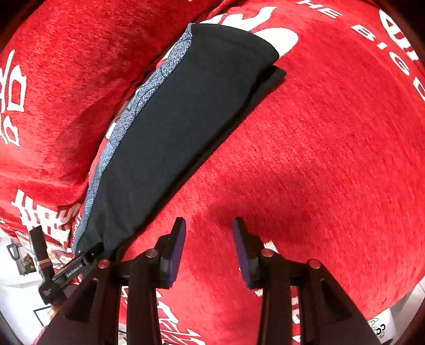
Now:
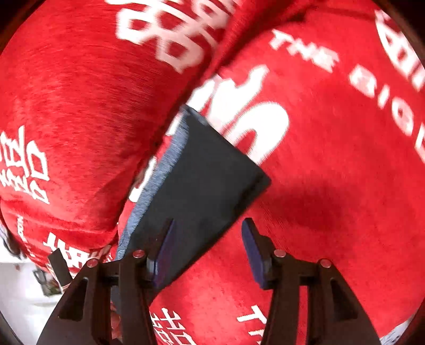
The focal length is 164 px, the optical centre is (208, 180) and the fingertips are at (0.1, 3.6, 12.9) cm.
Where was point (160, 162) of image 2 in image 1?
[152, 76]
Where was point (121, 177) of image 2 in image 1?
[102, 106]
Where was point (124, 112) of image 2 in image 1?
[125, 25]
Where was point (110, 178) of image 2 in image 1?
[90, 103]
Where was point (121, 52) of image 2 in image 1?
out of view
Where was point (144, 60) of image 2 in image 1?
out of view
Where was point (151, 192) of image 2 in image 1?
[135, 109]
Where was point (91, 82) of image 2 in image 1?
out of view
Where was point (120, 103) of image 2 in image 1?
[124, 16]
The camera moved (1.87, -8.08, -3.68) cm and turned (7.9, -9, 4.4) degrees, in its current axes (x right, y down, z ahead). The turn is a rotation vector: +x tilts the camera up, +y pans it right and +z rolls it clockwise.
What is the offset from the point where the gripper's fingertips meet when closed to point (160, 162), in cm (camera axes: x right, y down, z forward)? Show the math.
Same point in image 1: (152, 76)
Lens distortion: too large to triangulate
Depth by eye ≈ 24.6 cm
Right of the camera ≈ -7.5 cm
Down from the camera ≈ -2.8 cm
Offset = (right, down, depth) − fingertips = (-7.5, -2.8, 24.6) − (0.1, 3.6, 12.9) = (-7.6, -6.4, 11.7) cm
Is that point where the fingertips would close? no
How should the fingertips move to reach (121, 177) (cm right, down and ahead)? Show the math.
Same point in image 1: (102, 106)
Lens distortion: too large to triangulate
Depth by eye ≈ 30.6 cm
Right of the camera ≈ -18.1 cm
Down from the camera ≈ -0.6 cm
Offset = (right, down, depth) − fingertips = (-18.1, -0.6, 30.6) − (0.1, 3.6, 12.9) = (-18.2, -4.2, 17.7) cm
Is that point where the fingertips would close? no
